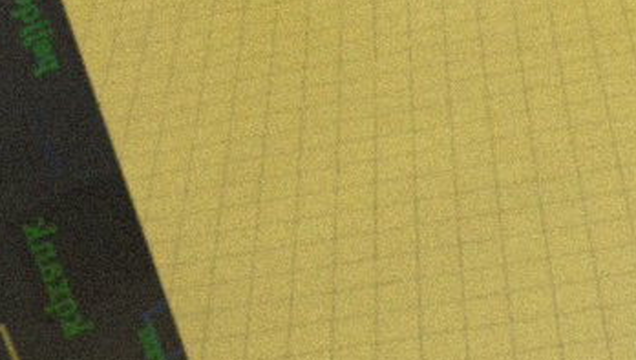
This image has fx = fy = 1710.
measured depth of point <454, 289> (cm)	45.9
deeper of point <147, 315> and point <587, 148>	point <587, 148>
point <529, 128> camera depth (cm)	51.0
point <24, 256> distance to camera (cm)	40.2
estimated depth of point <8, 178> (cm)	39.1
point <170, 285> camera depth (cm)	48.8
